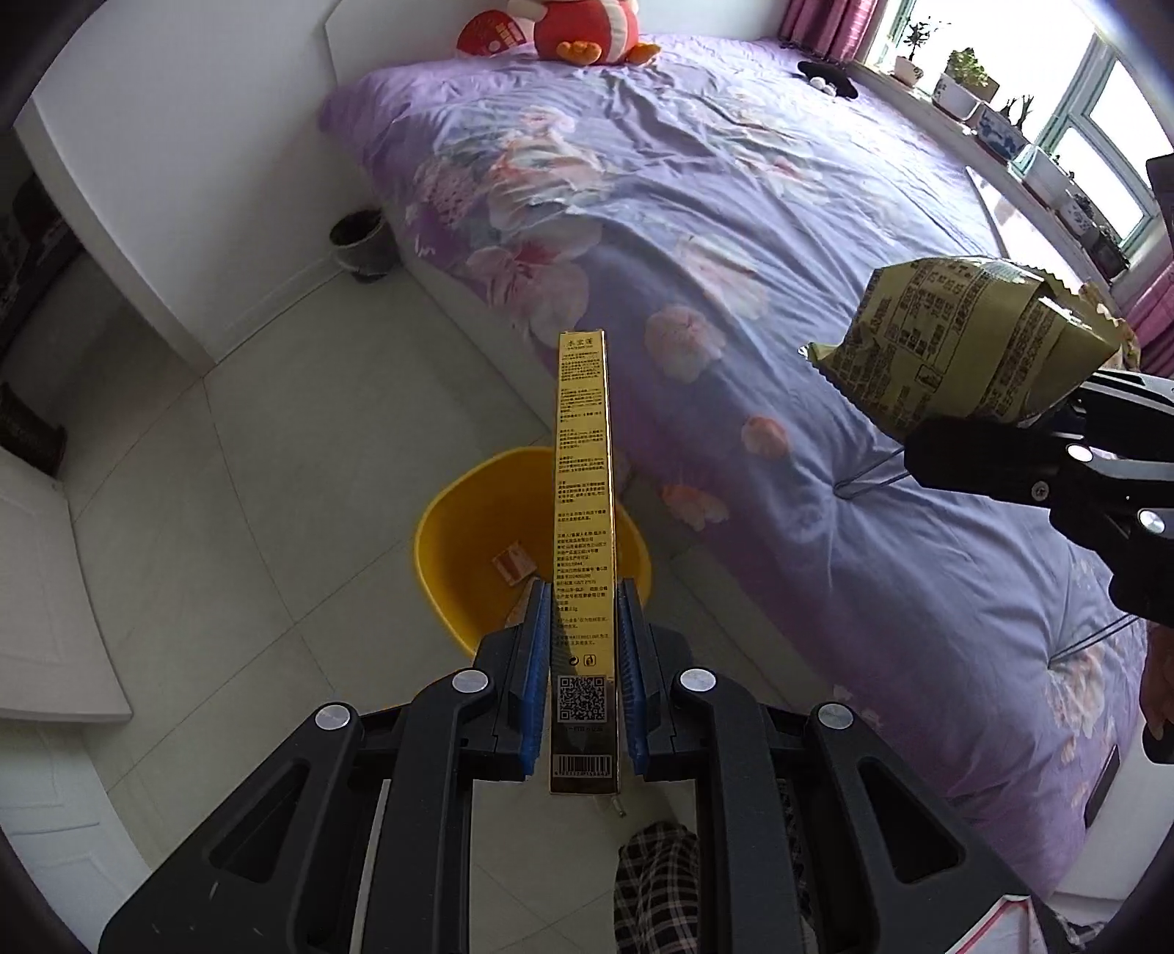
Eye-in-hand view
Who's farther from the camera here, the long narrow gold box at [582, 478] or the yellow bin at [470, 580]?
The yellow bin, it's more distant.
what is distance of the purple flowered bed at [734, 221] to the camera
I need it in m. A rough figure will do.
It's about 0.49m away.
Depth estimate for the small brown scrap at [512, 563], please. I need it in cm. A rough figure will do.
About 65cm from the camera.
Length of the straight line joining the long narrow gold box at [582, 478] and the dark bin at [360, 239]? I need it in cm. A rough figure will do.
approx 119cm
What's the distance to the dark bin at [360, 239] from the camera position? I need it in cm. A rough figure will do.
95cm.
